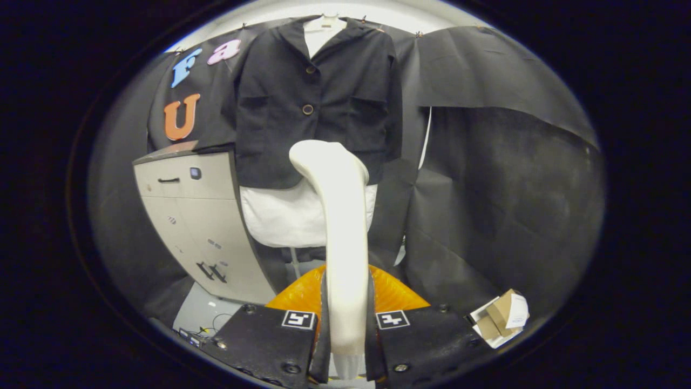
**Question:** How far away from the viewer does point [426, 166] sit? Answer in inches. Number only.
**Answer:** 36.8

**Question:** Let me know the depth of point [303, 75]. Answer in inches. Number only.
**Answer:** 10.9

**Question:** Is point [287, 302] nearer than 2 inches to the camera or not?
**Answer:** No.

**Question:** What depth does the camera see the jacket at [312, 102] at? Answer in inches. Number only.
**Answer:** 12.1

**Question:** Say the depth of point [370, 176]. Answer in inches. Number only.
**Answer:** 15.5

